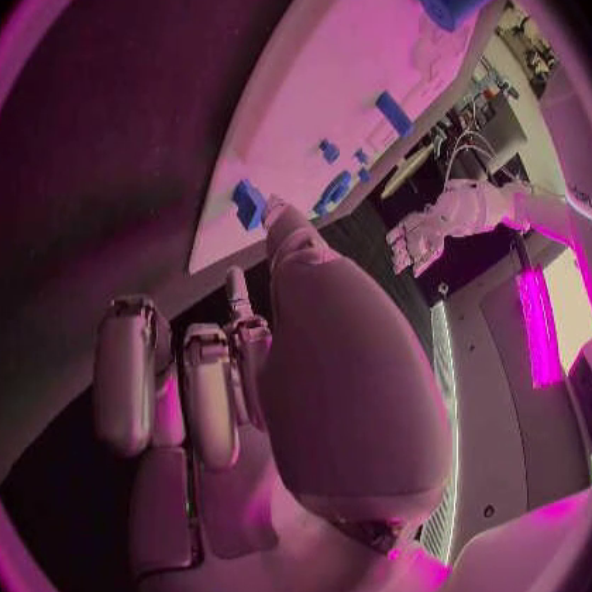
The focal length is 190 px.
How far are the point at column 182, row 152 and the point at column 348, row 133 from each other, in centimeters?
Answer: 15.6 centimeters
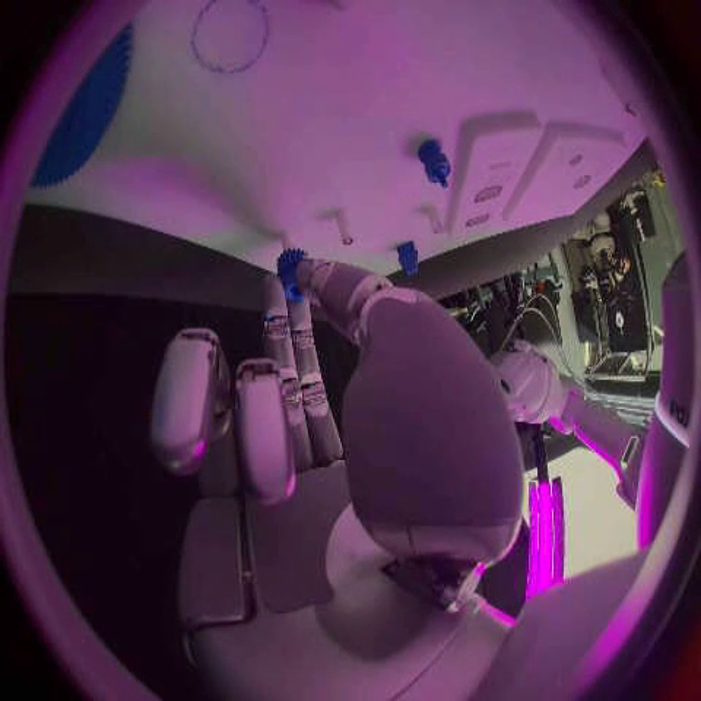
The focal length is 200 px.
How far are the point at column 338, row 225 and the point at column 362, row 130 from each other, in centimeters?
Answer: 6.7 centimeters
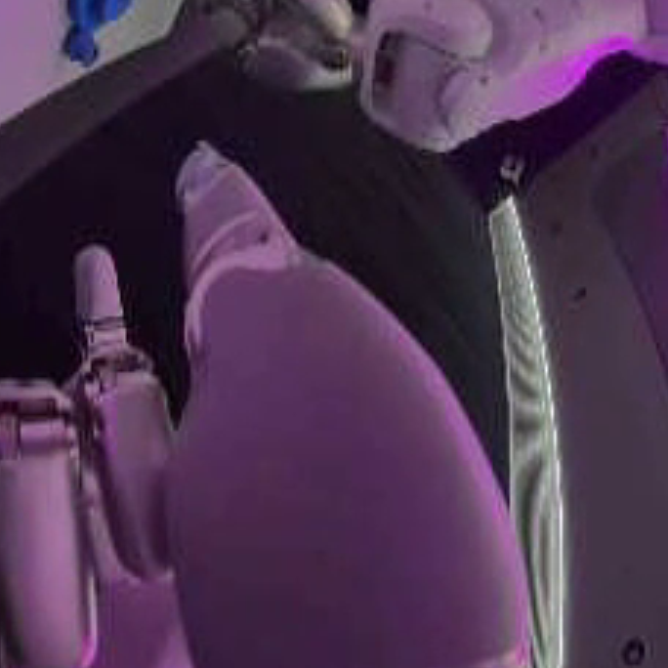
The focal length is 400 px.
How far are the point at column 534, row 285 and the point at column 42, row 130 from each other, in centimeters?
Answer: 230.5 centimeters
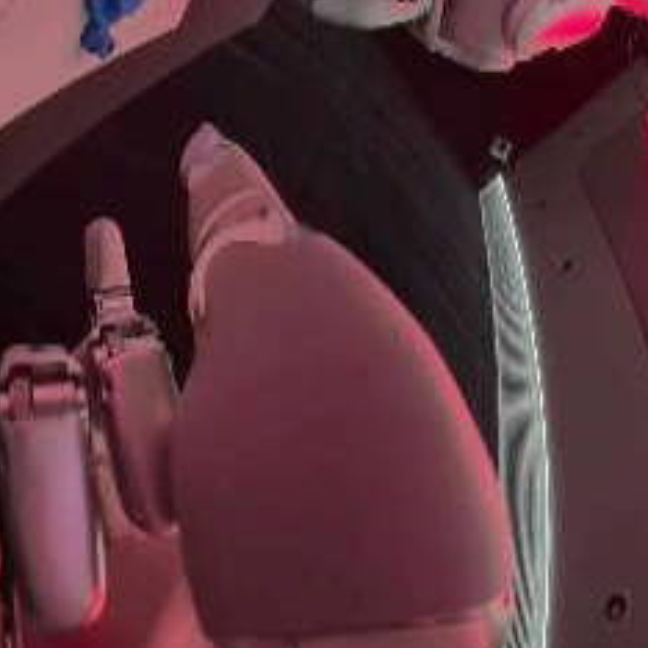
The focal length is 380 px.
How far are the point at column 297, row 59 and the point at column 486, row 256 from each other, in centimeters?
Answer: 147.7 centimeters
